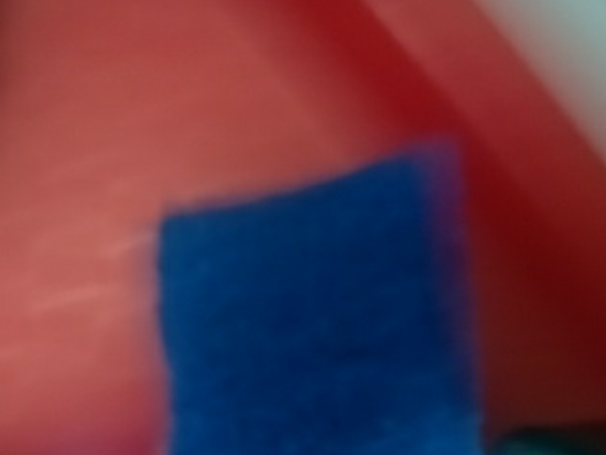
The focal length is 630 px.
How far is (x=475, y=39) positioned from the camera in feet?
0.272

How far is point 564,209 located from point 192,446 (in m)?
0.055

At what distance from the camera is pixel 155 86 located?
75 mm

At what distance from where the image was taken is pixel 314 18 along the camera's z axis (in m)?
0.080

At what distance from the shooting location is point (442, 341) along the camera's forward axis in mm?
71

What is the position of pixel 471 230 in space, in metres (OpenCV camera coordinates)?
(0.021, 0.000, 0.080)

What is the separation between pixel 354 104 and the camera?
79 millimetres

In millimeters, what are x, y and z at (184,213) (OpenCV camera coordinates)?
(-14, -2, 73)

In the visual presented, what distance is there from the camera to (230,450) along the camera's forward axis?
0.067 metres

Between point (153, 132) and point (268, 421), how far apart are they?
0.118ft

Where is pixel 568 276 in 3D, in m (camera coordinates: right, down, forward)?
(0.034, 0.006, 0.081)

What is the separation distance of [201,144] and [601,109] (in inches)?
2.03

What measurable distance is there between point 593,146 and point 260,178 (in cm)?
4.3

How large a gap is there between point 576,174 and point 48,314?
6.7 centimetres

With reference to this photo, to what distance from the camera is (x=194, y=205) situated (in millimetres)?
74

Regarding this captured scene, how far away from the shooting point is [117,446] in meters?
0.070

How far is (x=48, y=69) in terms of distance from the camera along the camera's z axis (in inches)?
2.89
